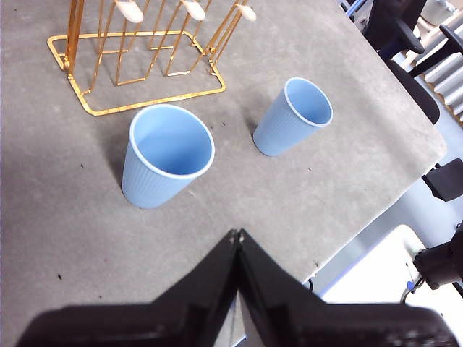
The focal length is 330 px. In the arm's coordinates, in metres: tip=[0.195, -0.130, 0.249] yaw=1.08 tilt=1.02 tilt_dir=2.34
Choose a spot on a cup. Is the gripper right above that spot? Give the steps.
Cup: at (171, 150)
Spot straight below the gripper: (124, 330)
Gap right in the picture ~ 0.008 m
Gap up in the picture ~ 0.181 m
Picture right, in the arm's axes = (cos(yaw), sin(yaw)) = (cos(1.08), sin(1.08)) = (0.471, 0.882)
Picture up, in the arm's axes = (-sin(yaw), cos(yaw)) = (-0.882, 0.471)
Move = gap right * picture right + gap up * picture up = 0.008 * (0.471, 0.882) + 0.181 * (-0.882, 0.471) = (-0.156, 0.092) m
New position = tip + move = (0.195, -0.130) + (-0.156, 0.092) = (0.039, -0.038) m
Distance to move = sqrt((-0.156)**2 + 0.092**2) = 0.181 m
Lined up (within 0.02 m)? 0.181 >= 0.02, so no
